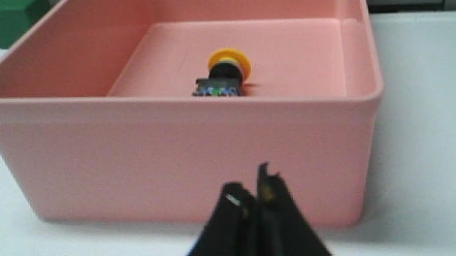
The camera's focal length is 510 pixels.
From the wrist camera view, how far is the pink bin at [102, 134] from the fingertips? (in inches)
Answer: 7.8
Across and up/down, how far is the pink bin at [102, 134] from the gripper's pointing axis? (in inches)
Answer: left: 3.4, down: 2.4
